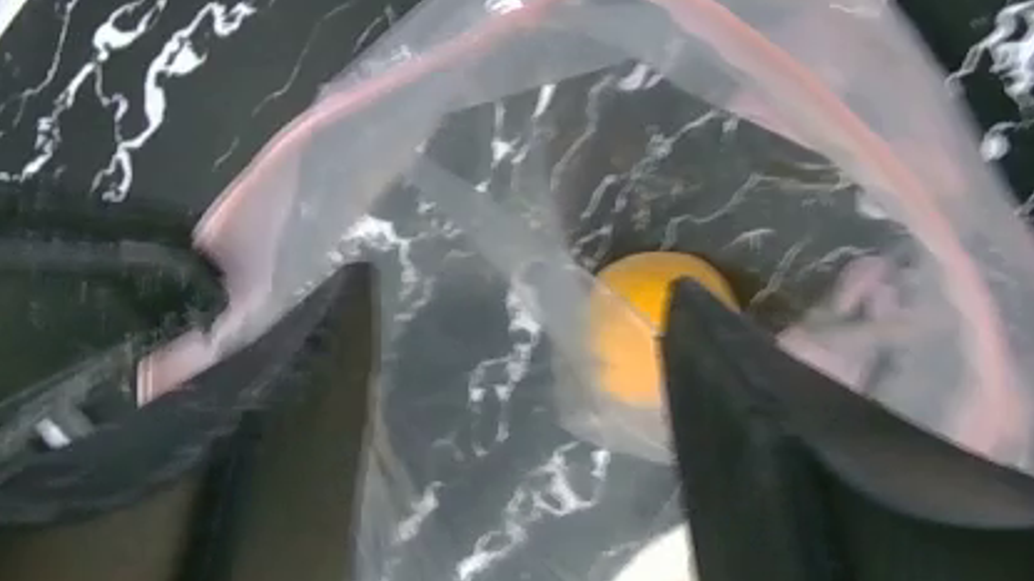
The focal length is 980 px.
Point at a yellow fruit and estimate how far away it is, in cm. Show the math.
Position in the image: (624, 332)
Opposite edges: (598, 376), (694, 258)
Apparent span = √((694 - 598)² + (376 - 258)²) = 152 px
Real span ≈ 6.4 cm
Distance from the camera = focal length · real span / apparent span = 980 · 6.4 / 152 = 41.3 cm
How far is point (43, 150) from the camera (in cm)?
51.4
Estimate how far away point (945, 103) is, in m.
0.383
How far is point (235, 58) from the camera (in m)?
0.483
